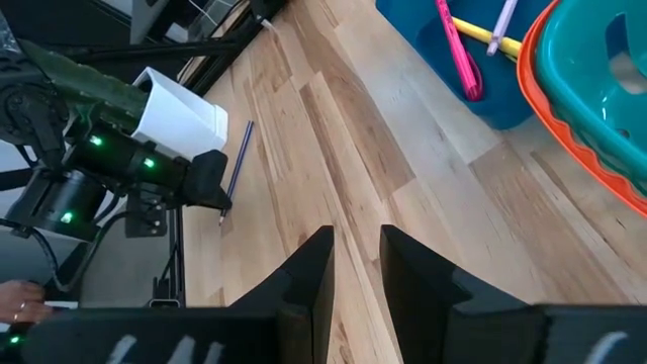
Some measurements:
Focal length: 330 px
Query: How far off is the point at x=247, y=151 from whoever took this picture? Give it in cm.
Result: 53 cm
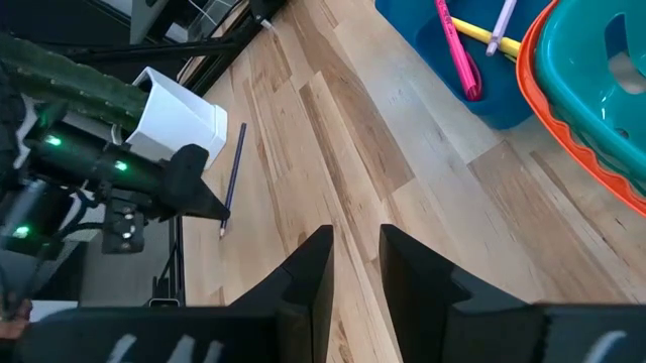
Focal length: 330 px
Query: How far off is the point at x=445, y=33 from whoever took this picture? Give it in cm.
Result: 33 cm
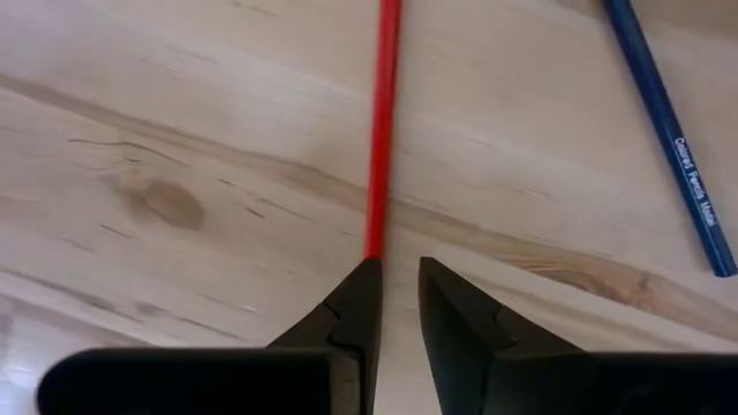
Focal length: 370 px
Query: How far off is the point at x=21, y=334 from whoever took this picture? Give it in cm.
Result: 17 cm
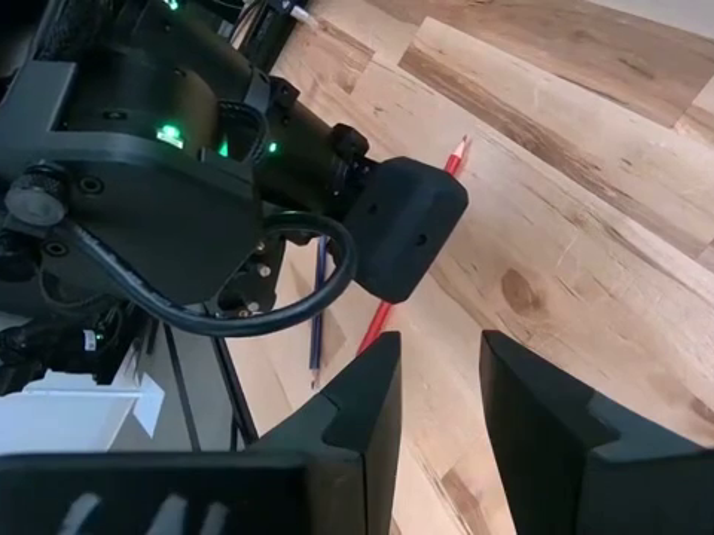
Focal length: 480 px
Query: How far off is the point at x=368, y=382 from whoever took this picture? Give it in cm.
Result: 8 cm
